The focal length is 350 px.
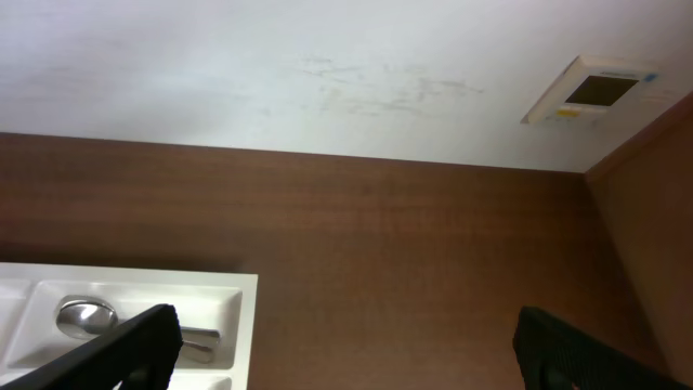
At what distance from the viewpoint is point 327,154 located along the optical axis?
0.643 meters

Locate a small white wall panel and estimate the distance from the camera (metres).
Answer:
(596, 92), 0.514 metres

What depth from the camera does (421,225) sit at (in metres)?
0.601

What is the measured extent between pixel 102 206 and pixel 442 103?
0.541 metres

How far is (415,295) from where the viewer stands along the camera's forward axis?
53.8 centimetres

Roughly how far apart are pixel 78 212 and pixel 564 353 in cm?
62.6

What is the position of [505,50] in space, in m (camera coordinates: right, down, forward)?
(0.211, -0.187, 0.455)

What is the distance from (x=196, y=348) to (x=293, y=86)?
37.6 cm

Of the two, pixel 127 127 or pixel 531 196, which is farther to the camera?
pixel 531 196

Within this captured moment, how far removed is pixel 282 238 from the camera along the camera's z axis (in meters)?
0.549

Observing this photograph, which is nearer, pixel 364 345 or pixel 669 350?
pixel 364 345

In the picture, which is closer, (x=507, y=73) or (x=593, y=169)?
(x=507, y=73)

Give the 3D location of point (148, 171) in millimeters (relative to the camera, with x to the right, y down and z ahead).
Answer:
(-317, -36, 570)

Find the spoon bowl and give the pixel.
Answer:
(83, 315)

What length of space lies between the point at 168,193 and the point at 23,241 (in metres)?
0.195

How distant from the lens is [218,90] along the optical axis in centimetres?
50.1

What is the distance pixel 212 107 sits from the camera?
1.742ft

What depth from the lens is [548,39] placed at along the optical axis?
443mm

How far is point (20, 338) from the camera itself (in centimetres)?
39.3
